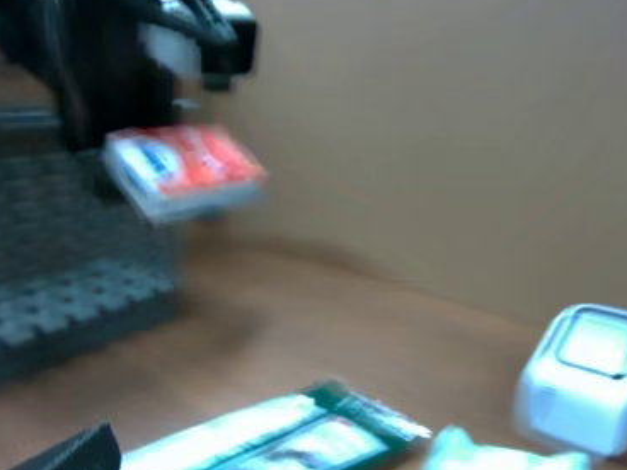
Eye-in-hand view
viewer distance to the surface at column 321, row 389 (inches) = 22.0
the surface at column 481, row 242 observed depth (inches) = 28.4
the surface at column 50, row 72 / the surface at column 419, row 297 distance (inches) = 23.4
further back: the surface at column 419, row 297 or the surface at column 540, row 172 = surface at column 419, row 297
the surface at column 50, row 72 depth from viewpoint (inches) = 12.6
real distance the surface at column 481, row 242 to the surface at column 208, row 159 (inches) = 18.9
